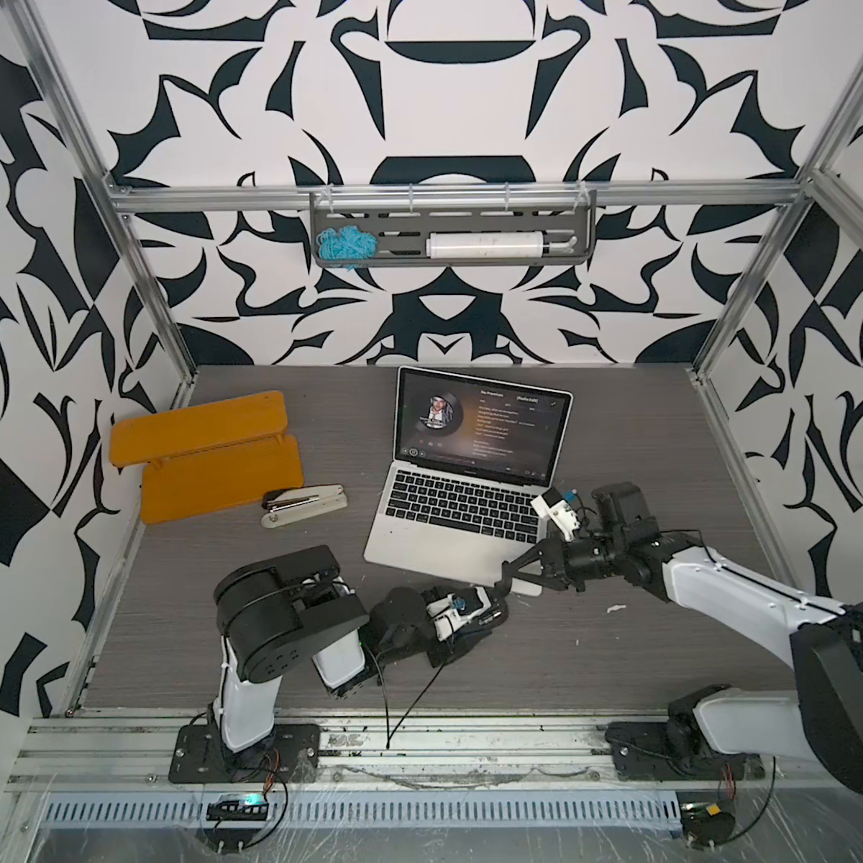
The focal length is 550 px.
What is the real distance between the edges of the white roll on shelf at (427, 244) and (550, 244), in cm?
20.5
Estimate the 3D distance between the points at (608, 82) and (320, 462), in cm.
79.3
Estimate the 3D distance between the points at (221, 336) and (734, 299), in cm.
107.7
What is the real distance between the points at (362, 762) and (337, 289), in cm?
82.6
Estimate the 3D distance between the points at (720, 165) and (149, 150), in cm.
95.3
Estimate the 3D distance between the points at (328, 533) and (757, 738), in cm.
66.7
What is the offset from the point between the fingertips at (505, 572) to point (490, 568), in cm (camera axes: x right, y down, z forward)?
-0.9, 2.2, 10.3
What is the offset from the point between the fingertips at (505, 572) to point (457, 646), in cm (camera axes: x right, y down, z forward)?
-7.4, 10.4, -1.6
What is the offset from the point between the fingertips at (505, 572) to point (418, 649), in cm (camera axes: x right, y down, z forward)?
-13.0, 10.0, -3.9
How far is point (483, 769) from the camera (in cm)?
74.2
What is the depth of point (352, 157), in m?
0.91
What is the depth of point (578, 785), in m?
0.73
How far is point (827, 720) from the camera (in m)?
0.44
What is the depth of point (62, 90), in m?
0.80
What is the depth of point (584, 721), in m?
0.79
